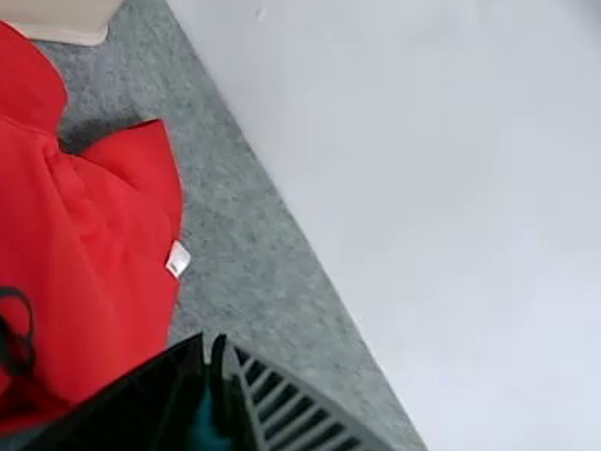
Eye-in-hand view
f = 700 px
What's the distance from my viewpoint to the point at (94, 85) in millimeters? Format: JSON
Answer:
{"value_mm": 371}
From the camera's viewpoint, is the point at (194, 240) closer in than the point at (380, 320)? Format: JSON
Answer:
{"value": true}
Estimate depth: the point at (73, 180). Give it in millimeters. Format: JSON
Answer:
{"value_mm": 266}
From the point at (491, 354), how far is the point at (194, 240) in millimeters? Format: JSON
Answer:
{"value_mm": 179}
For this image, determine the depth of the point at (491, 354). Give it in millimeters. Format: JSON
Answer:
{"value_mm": 405}
